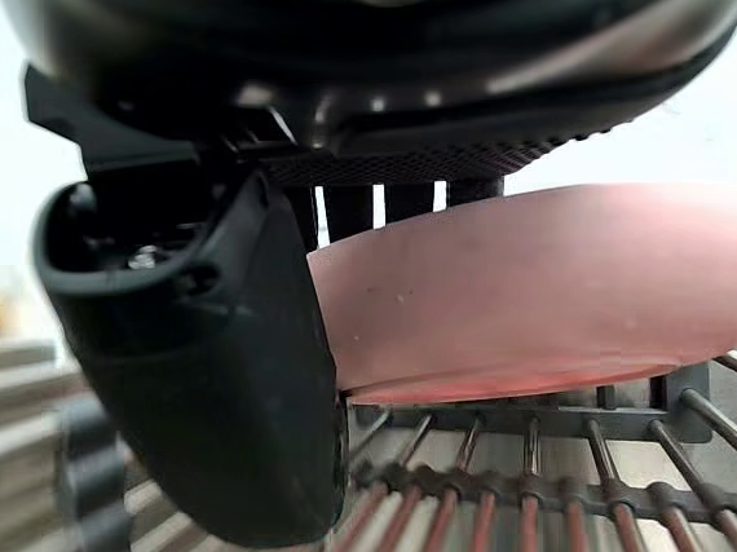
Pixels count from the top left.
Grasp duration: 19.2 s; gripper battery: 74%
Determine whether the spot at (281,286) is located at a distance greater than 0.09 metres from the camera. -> no
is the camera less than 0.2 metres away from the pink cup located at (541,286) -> yes
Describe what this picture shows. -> A black gripper is seen up close with a smooth, rounded pink dish between its fingers, above a rack of thin bars.
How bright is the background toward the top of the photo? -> It is very bright and washed out, almost pure white.
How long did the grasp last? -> 19.2 s
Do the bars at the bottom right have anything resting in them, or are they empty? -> The visible bars look empty.
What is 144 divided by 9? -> 16
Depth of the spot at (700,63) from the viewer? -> 0.055 metres
